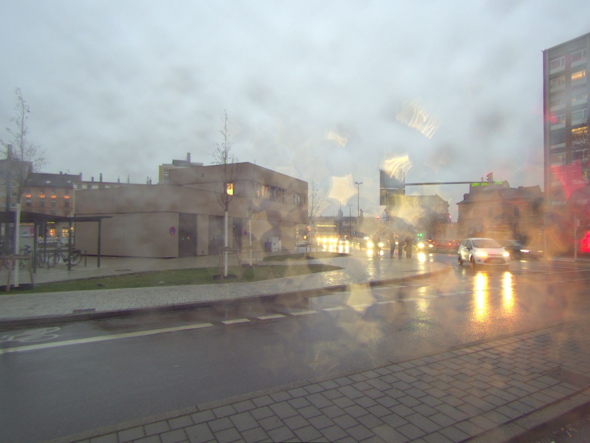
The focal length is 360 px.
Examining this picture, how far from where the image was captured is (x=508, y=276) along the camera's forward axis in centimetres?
1716

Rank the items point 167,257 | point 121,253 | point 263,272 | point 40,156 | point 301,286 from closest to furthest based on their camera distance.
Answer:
point 301,286 < point 40,156 < point 263,272 < point 167,257 < point 121,253

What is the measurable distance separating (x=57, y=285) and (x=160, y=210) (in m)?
12.8

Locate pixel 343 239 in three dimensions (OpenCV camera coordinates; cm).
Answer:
(1031, 369, 7645)

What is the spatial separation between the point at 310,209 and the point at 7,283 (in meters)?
18.5

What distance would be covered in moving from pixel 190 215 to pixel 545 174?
74.4 m

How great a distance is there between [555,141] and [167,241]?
77.8 metres

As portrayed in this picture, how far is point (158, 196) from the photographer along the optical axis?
2324cm

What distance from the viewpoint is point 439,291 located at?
897 cm

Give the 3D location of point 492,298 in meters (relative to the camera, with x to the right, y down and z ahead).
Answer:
(9.55, 3.55, 17.31)

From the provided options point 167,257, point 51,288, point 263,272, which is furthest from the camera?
point 167,257

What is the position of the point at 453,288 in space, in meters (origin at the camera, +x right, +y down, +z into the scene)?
(4.26, 1.73, 9.64)

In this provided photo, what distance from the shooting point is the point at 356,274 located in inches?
495

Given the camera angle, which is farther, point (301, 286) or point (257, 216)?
point (257, 216)

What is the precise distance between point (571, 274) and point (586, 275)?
0.80 meters

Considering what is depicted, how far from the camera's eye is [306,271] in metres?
14.2

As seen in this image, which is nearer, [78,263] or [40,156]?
[40,156]

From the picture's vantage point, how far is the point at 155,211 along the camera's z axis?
921 inches

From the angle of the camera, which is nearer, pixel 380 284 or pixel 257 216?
pixel 380 284

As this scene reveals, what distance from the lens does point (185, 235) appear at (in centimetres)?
2373

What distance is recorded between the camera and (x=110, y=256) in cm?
2222

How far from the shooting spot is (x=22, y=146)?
36.8 feet

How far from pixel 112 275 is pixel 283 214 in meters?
23.5
